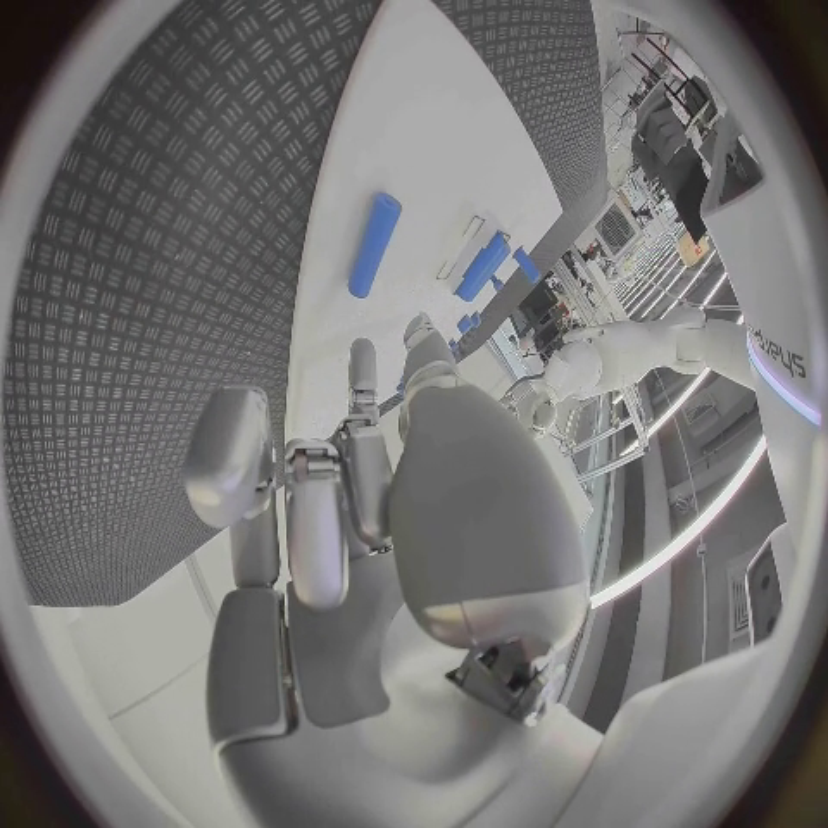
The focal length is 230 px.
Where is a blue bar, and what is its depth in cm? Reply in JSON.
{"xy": [373, 242], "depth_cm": 10.8}
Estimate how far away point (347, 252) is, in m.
0.118
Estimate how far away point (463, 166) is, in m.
0.112
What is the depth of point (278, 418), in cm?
20.7
